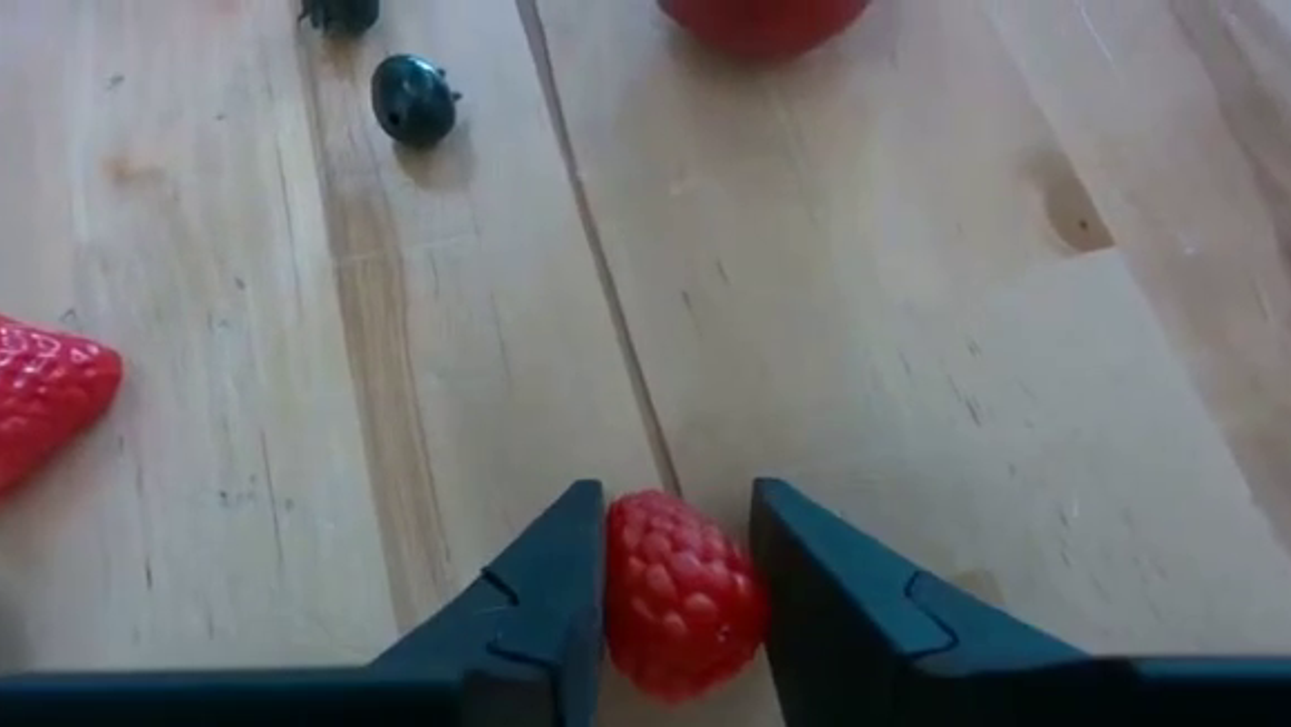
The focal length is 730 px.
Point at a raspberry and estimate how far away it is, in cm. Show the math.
Position in the image: (683, 596)
Edges: (686, 505), (686, 699)
Span in the image = 699 − 505 = 194 px
Real span ≈ 2.2 cm
Distance = focal length × real span / span in the image = 730 × 2.2 / 194 = 8.3 cm
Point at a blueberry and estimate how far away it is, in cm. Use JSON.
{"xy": [415, 99], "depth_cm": 11.1}
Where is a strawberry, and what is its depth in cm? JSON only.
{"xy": [3, 402], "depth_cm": 9.4}
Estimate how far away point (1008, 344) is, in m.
0.108
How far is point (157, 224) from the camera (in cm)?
10.9
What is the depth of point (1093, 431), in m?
0.104
